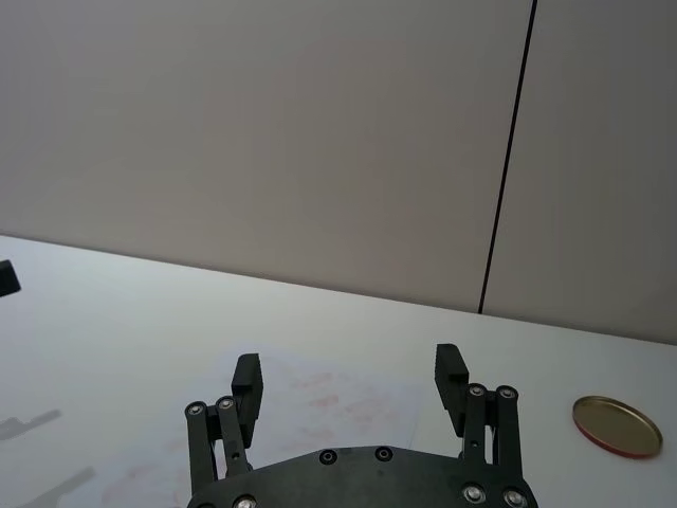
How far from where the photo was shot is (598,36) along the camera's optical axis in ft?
1.290

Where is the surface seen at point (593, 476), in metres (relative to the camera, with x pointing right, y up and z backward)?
(0.193, -0.167, -0.309)

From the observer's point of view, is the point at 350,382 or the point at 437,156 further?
the point at 437,156

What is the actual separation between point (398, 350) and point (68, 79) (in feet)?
1.861

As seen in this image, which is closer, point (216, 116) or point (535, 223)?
point (535, 223)

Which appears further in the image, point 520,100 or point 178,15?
point 178,15

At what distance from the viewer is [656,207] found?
43.3 centimetres

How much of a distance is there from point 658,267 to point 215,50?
56.5cm

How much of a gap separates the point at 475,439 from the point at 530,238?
16.15 inches

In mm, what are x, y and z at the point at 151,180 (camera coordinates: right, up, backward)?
(-263, 106, -592)

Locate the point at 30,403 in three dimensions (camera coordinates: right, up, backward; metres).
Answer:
(-0.268, -0.131, -0.362)

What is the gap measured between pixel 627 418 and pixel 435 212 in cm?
27.5

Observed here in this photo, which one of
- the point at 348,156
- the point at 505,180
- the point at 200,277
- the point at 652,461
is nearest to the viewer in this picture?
the point at 652,461

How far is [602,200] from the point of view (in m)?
0.444

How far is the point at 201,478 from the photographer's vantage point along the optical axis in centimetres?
11.4

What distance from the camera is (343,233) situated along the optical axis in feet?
1.779

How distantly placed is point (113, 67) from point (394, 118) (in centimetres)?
37.5

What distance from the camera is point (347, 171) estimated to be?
51.0 cm

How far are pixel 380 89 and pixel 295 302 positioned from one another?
27.6 centimetres

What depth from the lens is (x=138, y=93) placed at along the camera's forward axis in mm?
547

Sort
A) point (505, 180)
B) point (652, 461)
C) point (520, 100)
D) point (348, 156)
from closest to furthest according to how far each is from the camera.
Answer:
1. point (652, 461)
2. point (520, 100)
3. point (505, 180)
4. point (348, 156)

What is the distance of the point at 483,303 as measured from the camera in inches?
20.72

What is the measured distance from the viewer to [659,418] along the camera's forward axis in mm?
366
